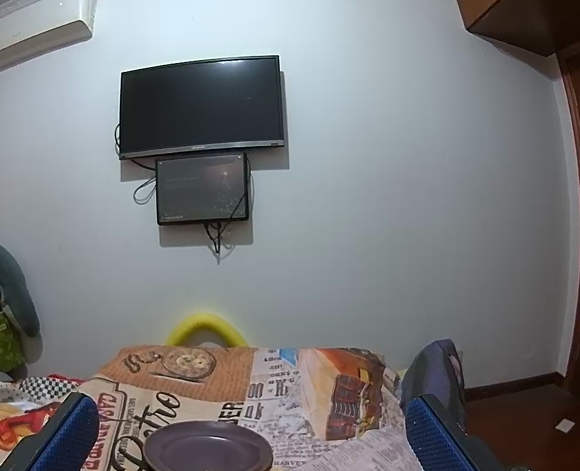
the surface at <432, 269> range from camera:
5.4 feet
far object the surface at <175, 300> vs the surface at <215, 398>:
the surface at <175, 300>
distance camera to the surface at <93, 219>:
5.0 feet
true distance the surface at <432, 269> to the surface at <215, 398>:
4.2 feet
